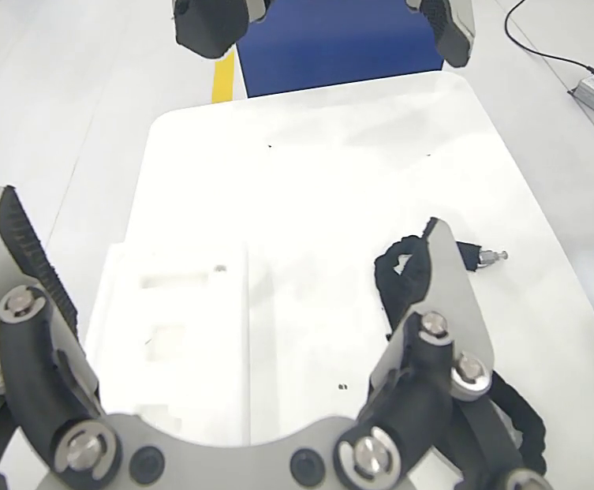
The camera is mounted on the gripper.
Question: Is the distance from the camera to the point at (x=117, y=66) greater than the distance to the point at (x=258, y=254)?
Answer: yes

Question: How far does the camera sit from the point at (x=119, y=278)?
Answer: 50.4 centimeters

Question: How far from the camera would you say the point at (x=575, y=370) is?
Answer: 44.9 centimeters

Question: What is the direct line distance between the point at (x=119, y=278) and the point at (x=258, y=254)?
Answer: 19.9 centimeters

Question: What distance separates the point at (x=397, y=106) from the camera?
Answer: 67.6 centimeters

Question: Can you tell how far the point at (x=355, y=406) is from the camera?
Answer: 44.2 centimeters

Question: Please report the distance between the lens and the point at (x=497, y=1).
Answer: 187.0 centimeters

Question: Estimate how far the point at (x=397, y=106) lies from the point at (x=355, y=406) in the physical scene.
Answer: 49.1 centimeters

